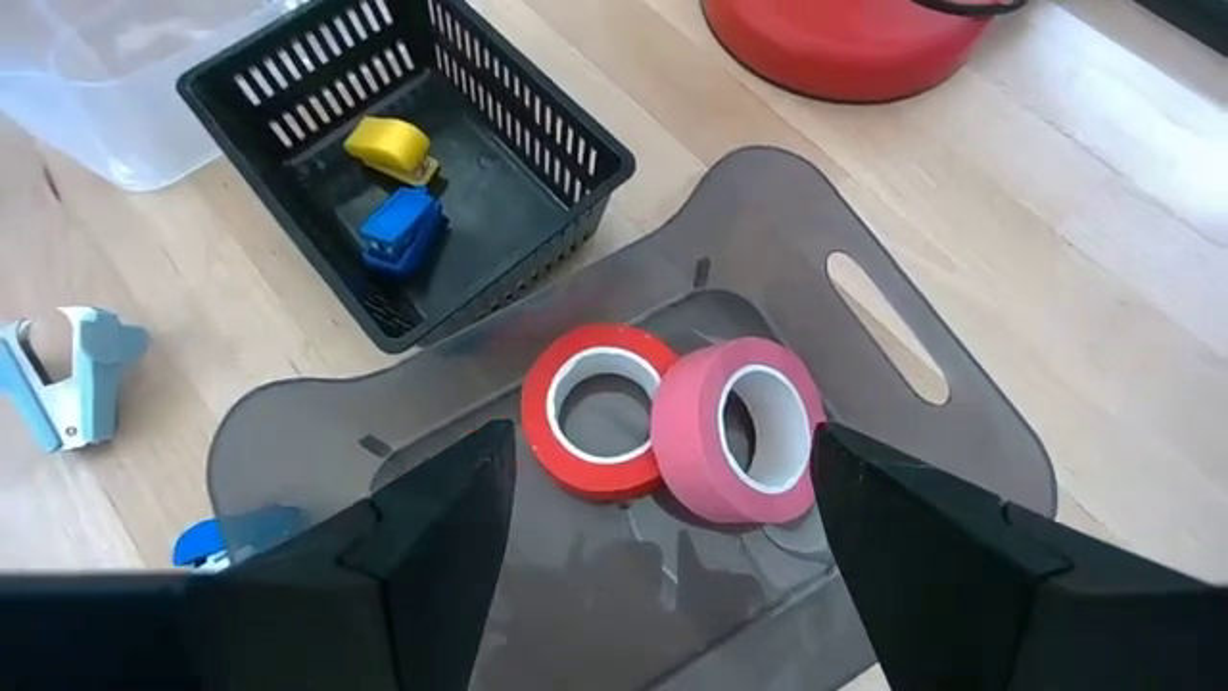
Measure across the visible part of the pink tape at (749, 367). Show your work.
Real span ≈ 5.9 cm
Edge pixels: (737, 340), (737, 521)
Span in the image = 521 − 340 = 181 px
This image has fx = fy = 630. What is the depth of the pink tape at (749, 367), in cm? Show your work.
Depth = focal length × real span / span in the image = 630 × 5.9 / 181 = 20.5 cm
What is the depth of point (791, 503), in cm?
20.5
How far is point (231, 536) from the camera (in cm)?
21.9
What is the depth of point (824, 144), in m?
0.296
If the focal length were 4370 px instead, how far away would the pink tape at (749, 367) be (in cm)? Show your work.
Depth = focal length × real span / span in the image = 4370 × 5.9 / 181 = 142.4 cm
